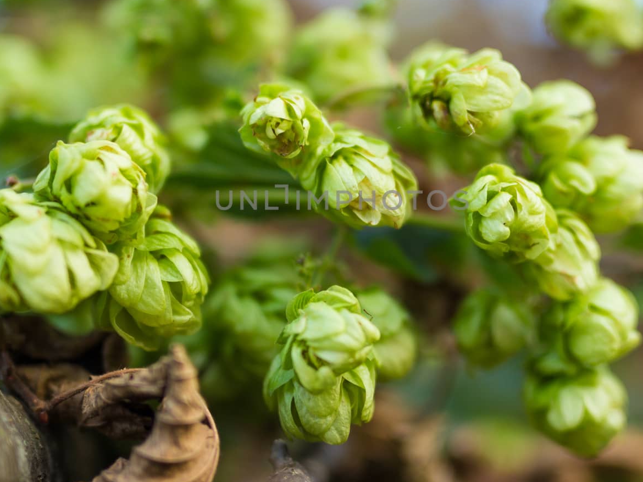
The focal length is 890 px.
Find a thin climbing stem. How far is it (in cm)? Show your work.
Pixel: (329, 255)
Edges: (313, 287), (344, 226)
Size in the image = sqrt((344 - 313)**2 + (287 - 226)**2) = 68 px
Real size ~ 1.5 cm
Depth = focal length * real size / size in the image = 890 * 1.5 / 68 = 19.6 cm
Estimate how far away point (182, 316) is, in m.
0.168
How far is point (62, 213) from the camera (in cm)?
15.5
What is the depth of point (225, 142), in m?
0.197
